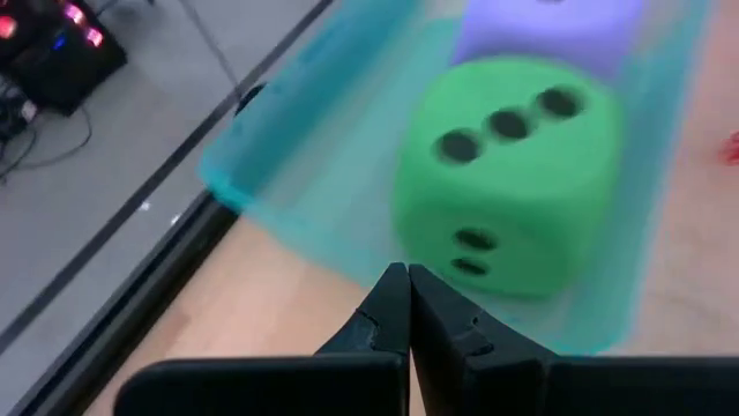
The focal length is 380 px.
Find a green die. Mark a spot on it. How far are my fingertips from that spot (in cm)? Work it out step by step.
Where the fingertips would meet: at (407, 277), depth: about 11.0 cm
Green die: at (512, 149), depth: about 13.6 cm
Forward = object depth - fingertip depth = 13.6 - 11.0 = 2.6 cm
Right of the fingertips: about 4.1 cm
Down from the fingertips: about -4.2 cm
Straight-line distance = sqrt(forward^2 + right^2 + down^2) = sqrt(2.6^2 + 4.1^2 + (-4.2)^2) = 6.4 cm
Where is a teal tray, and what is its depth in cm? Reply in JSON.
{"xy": [298, 165], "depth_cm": 25.2}
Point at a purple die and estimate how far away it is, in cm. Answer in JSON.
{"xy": [579, 32], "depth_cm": 17.0}
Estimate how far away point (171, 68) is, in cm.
178.6
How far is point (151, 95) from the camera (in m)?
1.699
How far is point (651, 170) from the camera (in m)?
0.208
